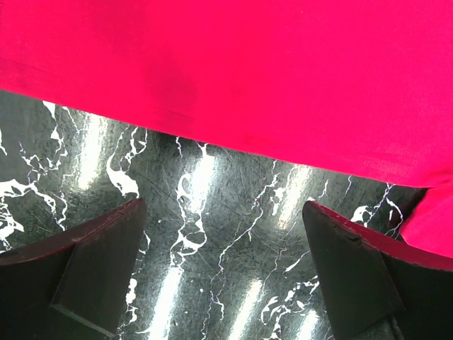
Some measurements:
The horizontal offset in the image from the tool tip to the red cloth at <338, 86> is 0.087 meters to the right.
Along the gripper's pointing direction, the red cloth at <338, 86> lies ahead of the fingertips by 0.105 meters.
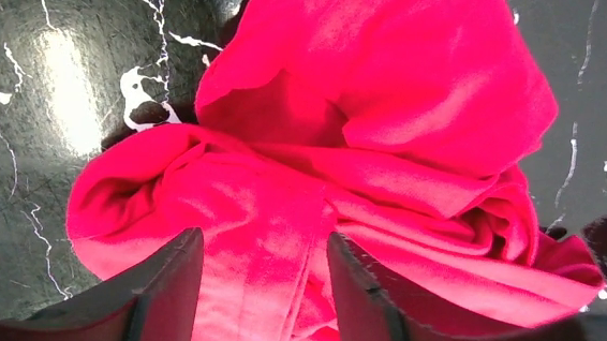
The horizontal offset in the image from the tool tip to the red cloth at <374, 101> is 0.046 meters to the right.
Along the gripper's pointing direction, the red cloth at <374, 101> lies ahead of the fingertips by 0.063 meters.
